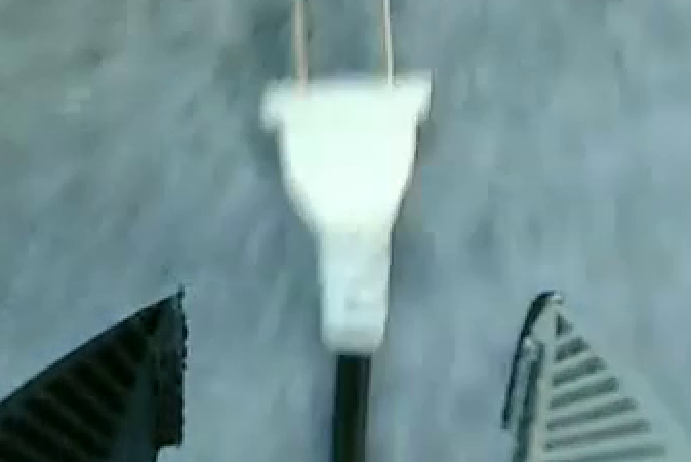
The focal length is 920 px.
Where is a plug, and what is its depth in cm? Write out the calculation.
Pixel: (345, 128)
Endpoints: (280, 149), (411, 175)
Apparent size = √((411 − 280)² + (175 − 149)²) = 134 px
Physical size ≈ 2.1 cm
Distance = focal length × physical size ÷ apparent size = 920 × 2.1 ÷ 134 = 14.4 cm
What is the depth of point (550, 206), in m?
0.144
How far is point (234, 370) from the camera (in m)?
0.160
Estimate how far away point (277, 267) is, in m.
0.156
